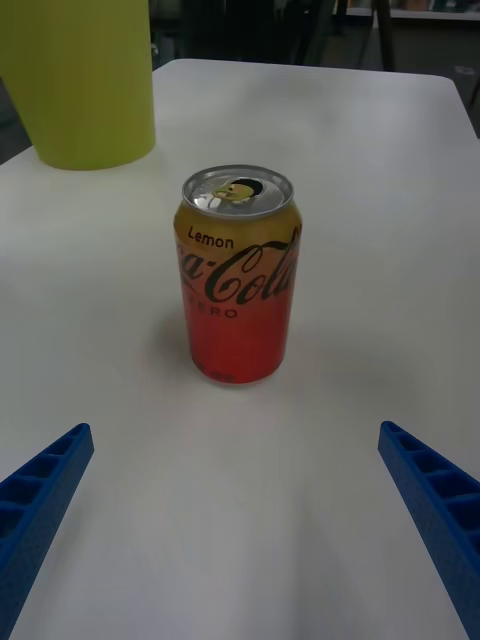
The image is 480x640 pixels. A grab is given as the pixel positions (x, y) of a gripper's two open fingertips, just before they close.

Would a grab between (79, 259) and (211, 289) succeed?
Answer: No

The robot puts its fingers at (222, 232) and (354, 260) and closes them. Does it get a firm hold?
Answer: No

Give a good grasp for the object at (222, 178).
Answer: [[157, 245], [319, 245]]

